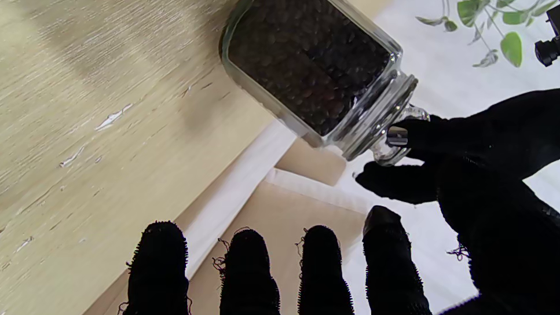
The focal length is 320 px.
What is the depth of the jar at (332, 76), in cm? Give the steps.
True size ≈ 15.0 cm
Edge pixels: (238, 0), (390, 123)
Size in pixels = √((390 - 238)² + (123 - 0)²) = 196 px
Depth = focal length · true size / size in pixels = 320 · 15.0 / 196 = 24.5 cm
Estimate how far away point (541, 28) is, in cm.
96.1
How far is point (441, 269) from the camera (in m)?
0.599
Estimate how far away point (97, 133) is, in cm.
20.7
